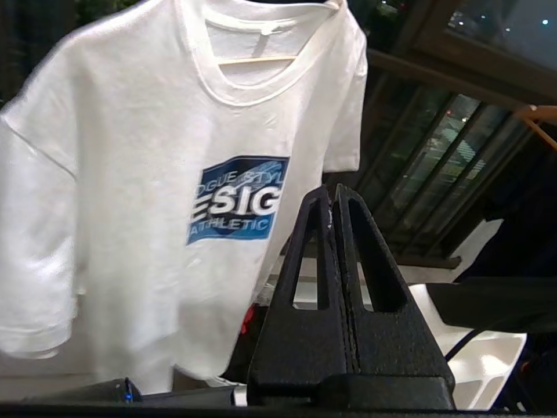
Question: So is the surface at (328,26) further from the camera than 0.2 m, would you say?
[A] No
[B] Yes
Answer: [B] Yes

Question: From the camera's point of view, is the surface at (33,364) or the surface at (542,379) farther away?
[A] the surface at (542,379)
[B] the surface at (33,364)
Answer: [B] the surface at (33,364)

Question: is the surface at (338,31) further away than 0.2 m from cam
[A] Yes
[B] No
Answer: [A] Yes

